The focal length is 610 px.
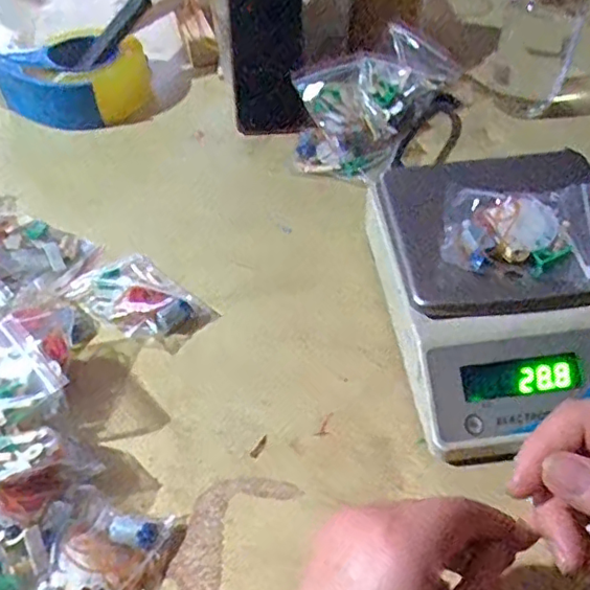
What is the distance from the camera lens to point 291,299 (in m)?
0.523

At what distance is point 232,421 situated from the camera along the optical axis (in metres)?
0.452

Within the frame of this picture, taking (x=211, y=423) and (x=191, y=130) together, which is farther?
(x=191, y=130)

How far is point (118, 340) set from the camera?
49.9 centimetres

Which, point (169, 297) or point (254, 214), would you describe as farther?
point (254, 214)

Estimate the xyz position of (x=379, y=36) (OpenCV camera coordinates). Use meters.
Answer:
(0.093, -0.287, 0.679)

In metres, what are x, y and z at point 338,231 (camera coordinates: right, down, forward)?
(0.041, -0.059, 0.572)

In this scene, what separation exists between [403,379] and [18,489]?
0.276 meters

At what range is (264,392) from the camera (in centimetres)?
46.5

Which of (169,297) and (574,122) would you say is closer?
(169,297)

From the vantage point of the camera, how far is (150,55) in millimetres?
782

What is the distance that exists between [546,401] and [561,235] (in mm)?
118

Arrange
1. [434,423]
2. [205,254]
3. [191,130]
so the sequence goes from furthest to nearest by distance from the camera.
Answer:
[191,130] → [205,254] → [434,423]

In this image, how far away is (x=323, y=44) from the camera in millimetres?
657

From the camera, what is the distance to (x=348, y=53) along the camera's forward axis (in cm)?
66.6

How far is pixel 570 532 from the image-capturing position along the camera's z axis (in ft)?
0.897

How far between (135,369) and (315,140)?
0.310 meters

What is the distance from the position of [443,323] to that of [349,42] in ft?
1.269

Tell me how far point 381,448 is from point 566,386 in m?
0.136

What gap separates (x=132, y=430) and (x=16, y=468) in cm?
8.8

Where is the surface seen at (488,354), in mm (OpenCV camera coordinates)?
(133, 41, 422)

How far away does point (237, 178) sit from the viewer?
24.84 inches

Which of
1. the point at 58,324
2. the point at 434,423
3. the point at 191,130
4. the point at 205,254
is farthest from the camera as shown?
the point at 191,130
